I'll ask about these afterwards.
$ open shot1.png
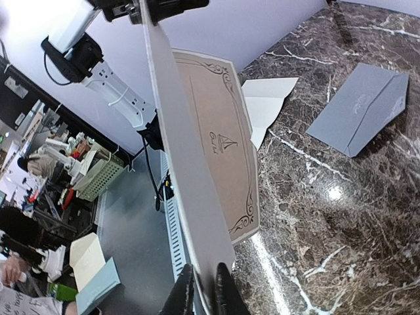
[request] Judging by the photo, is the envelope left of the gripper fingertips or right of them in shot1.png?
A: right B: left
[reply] A
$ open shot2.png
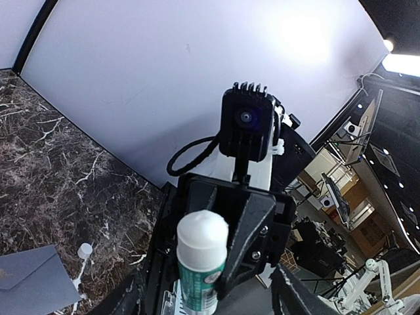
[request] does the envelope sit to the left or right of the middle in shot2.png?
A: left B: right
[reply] A
